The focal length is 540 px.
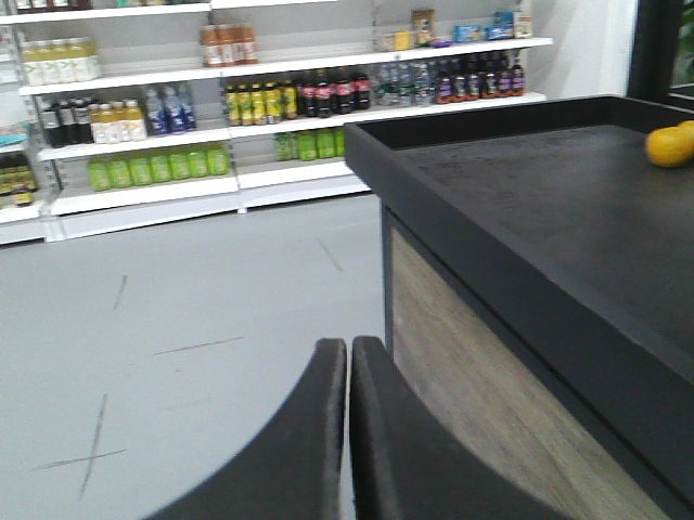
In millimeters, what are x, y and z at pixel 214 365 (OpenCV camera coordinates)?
(-404, 382, 1688)

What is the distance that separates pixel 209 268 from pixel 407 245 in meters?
1.344

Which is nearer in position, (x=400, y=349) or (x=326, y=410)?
(x=326, y=410)

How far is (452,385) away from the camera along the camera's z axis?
1.051 meters

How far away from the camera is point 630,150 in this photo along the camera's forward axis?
1.181m

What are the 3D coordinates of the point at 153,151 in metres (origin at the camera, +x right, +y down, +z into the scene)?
(-1.002, -0.491, 2.850)

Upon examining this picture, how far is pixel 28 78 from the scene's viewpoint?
8.230ft

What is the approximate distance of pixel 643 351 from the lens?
43.9 cm

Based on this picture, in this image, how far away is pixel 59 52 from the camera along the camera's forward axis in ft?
8.157

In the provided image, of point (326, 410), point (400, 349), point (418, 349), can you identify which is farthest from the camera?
point (400, 349)

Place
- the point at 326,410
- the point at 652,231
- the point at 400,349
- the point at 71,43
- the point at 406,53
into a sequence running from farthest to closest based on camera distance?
the point at 406,53 → the point at 71,43 → the point at 400,349 → the point at 652,231 → the point at 326,410

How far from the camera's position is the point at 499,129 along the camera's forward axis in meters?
1.327

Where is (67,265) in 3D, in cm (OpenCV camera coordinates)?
(-123.1, 9.8, 242.4)

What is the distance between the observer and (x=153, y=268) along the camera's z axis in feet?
7.709

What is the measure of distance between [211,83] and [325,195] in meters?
0.887

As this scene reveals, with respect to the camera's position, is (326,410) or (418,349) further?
(418,349)

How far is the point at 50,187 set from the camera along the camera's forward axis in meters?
2.949

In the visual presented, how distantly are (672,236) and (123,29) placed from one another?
9.109ft

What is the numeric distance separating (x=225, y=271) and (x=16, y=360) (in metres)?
0.799

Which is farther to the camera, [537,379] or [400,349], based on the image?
[400,349]

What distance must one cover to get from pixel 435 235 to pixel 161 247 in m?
1.980

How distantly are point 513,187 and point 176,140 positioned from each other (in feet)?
6.984

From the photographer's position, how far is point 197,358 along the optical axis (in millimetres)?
1729
